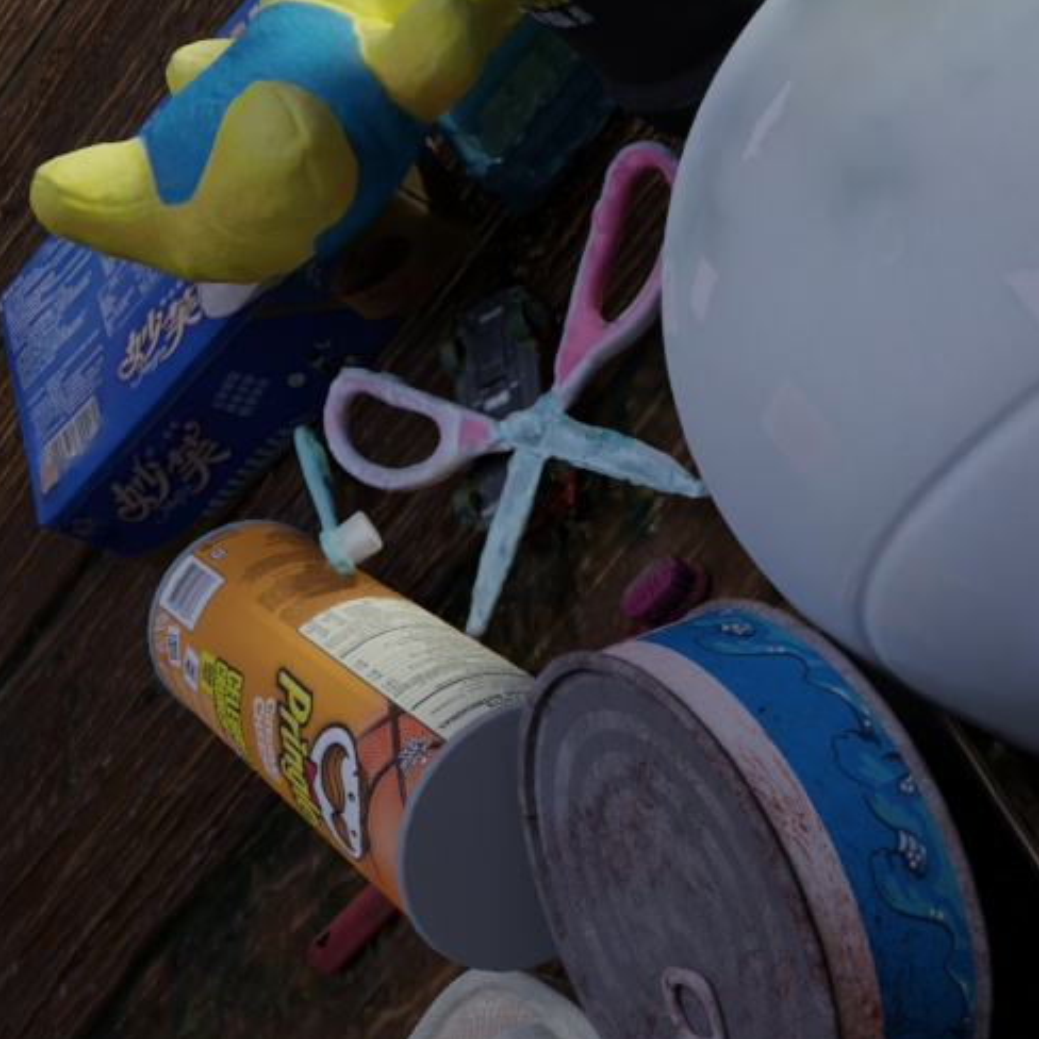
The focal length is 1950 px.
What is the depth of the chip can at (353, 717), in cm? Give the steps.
Edge pixels: (166, 572), (557, 955)
Physical span parallel to the image plane ≈ 17.0 cm
Span in the image = √((557 − 166)² + (955 − 572)²) = 547 px
Distance from the camera = focal length × physical span / span in the image = 1950 × 17.0 / 547 = 60.6 cm
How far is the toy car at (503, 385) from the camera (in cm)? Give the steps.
Edge pixels: (514, 287), (539, 530)
Physical span parallel to the image plane ≈ 8.3 cm
Span in the image = √((539 − 514)² + (530 − 287)²) = 244 px
Distance from the camera = focal length × physical span / span in the image = 1950 × 8.3 / 244 = 66.3 cm
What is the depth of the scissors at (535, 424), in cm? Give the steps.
Edge pixels: (326, 443), (677, 168)
Physical span parallel to the image plane ≈ 14.5 cm
Span in the image = √((677 − 326)² + (443 − 168)²) = 446 px
Distance from the camera = focal length × physical span / span in the image = 1950 × 14.5 / 446 = 63.4 cm
